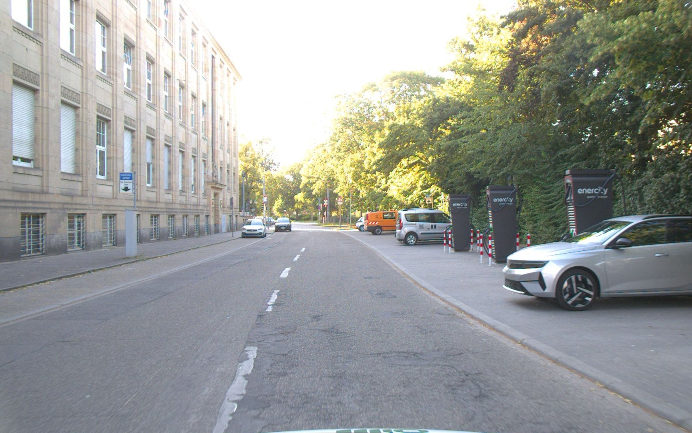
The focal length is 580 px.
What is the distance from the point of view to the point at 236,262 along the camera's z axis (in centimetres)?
2133

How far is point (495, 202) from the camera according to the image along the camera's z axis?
728 inches

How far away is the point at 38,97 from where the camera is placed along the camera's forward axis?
20757 mm

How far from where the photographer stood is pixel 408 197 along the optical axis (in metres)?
54.2

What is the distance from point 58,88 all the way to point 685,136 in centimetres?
2066

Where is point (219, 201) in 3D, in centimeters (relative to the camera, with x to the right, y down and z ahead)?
(-1147, -97, 5056)

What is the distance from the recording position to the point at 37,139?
2075 cm

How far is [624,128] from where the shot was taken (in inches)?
674

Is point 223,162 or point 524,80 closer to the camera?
point 524,80

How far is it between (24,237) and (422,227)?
62.5 ft

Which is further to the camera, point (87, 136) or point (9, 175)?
point (87, 136)

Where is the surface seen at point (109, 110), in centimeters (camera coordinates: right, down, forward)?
(-1126, -452, 2704)

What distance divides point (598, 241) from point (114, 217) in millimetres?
23158

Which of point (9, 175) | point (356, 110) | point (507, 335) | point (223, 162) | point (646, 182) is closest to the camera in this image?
point (507, 335)

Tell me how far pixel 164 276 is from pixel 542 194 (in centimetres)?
1485

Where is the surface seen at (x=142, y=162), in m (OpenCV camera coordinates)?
(-11.20, -2.55, 31.15)

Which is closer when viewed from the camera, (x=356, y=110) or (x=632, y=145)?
(x=632, y=145)

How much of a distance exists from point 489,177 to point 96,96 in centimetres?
1832

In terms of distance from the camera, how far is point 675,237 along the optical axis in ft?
31.1

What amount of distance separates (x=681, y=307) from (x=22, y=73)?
66.5ft

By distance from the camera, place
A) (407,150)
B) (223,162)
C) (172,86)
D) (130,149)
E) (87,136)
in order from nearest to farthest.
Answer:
(87,136)
(130,149)
(172,86)
(407,150)
(223,162)

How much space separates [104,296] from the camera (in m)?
12.5

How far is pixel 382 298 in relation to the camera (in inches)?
456
